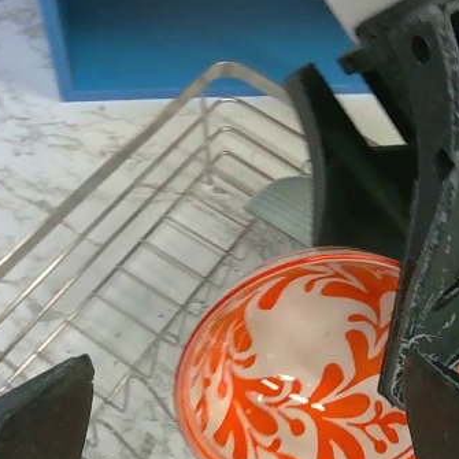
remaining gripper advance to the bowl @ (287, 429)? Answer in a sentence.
Only counting the approach direction, the bowl @ (287, 429) is forward of the fingertip plane by 24 mm.
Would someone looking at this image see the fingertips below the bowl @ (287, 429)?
No.
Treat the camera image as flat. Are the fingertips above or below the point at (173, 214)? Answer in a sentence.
In the camera image, the fingertips are below the point at (173, 214).
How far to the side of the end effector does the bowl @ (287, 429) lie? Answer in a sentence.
In the left-right direction, the bowl @ (287, 429) is displaced from the claw by 16 mm right.
